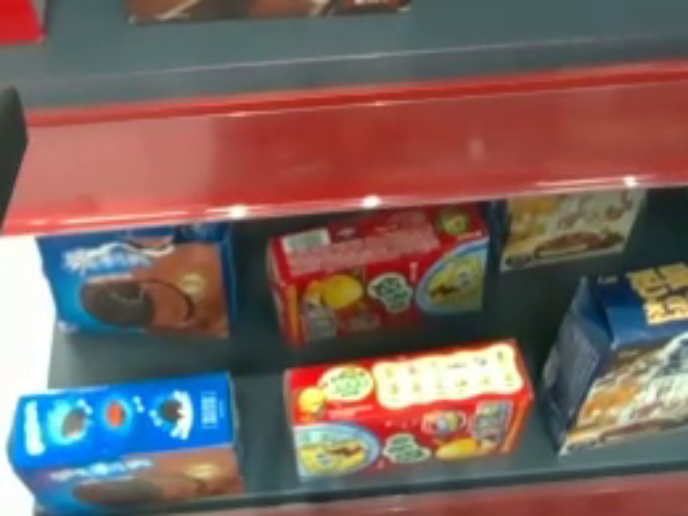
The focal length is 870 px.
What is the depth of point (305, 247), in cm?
54.0
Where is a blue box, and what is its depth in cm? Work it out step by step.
Location: (117, 445)
Endpoints: (9, 460), (233, 436)
Size in the image = √((233 − 9)² + (460 − 436)²) = 225 px
Physical size ≈ 12.3 cm
Distance = focal length × physical size ÷ size in the image = 870 × 12.3 ÷ 225 = 47.6 cm
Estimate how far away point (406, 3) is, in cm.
24.3
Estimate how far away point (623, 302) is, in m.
0.442
